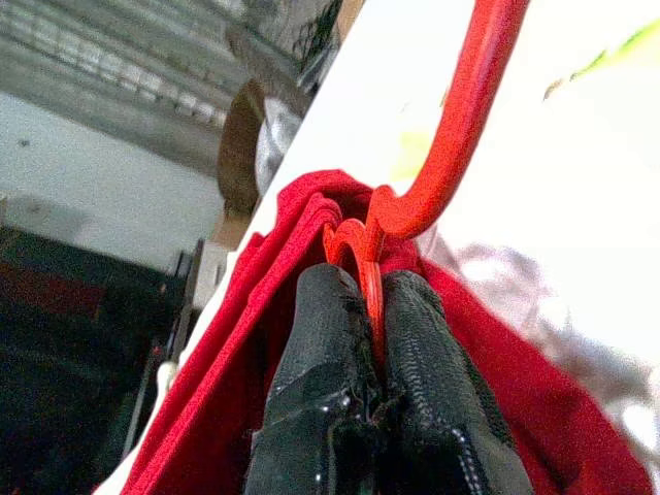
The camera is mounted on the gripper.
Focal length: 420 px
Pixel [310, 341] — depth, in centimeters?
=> 6.7 centimeters.
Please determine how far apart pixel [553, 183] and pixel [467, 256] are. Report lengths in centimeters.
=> 4.9 centimeters.
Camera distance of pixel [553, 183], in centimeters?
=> 16.6 centimeters.
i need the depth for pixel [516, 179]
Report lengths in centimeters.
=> 18.5 centimeters.
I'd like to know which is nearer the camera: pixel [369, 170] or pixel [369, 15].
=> Pixel [369, 170].
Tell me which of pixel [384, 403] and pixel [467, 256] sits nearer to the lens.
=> Pixel [384, 403].
